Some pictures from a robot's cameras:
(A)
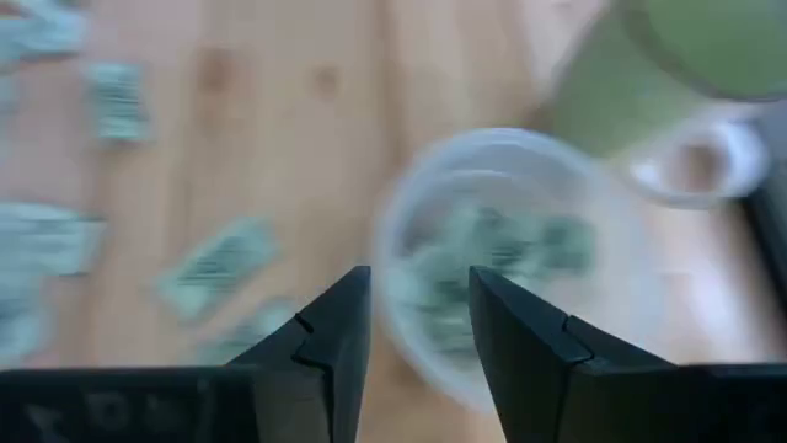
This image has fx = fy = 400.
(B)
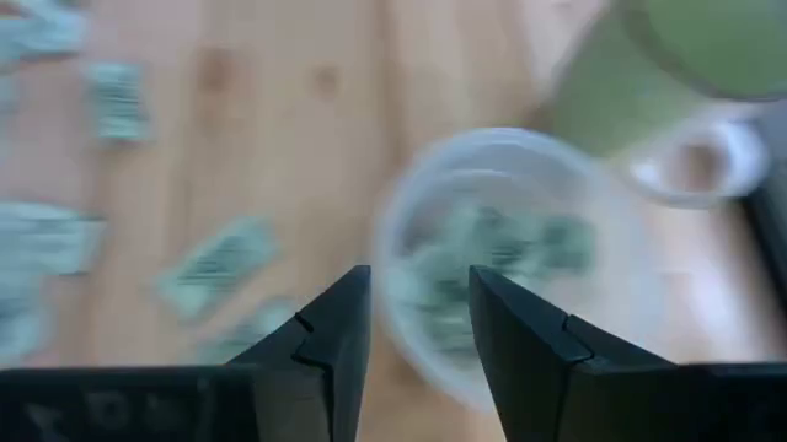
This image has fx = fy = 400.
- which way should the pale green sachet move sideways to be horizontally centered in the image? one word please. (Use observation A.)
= right
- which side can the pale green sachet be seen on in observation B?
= left
